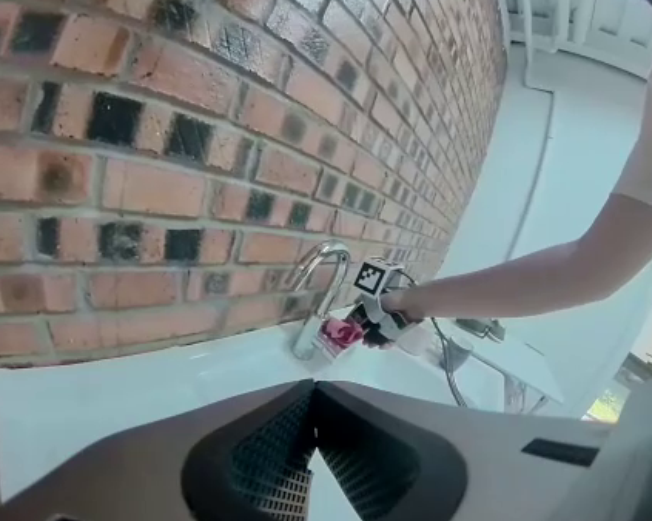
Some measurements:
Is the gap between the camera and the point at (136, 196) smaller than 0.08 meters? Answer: No
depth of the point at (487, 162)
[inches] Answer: It's about 52.3 inches away.
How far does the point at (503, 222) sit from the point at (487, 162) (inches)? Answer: They're about 16.5 inches apart.
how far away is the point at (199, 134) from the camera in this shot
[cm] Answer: The camera is 21.6 centimeters from the point at (199, 134).
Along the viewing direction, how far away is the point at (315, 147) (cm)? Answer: Close to 33.9 centimeters.
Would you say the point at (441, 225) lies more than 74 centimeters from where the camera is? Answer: Yes
